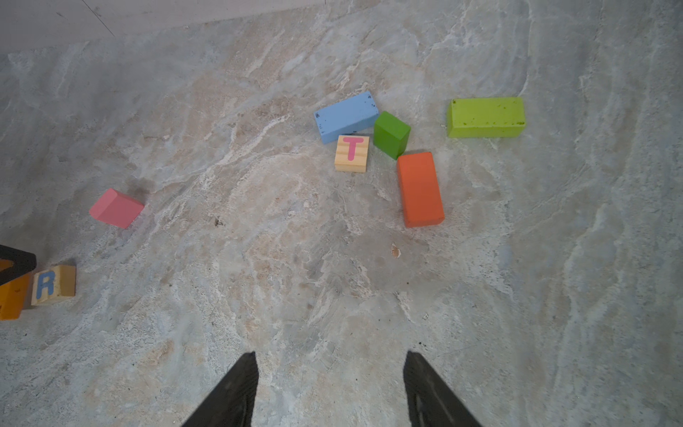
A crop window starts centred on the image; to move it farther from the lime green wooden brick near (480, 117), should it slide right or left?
left
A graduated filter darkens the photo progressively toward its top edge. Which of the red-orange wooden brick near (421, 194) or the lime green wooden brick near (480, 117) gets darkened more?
the lime green wooden brick
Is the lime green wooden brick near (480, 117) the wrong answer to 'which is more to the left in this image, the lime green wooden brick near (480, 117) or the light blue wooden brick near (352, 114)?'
yes
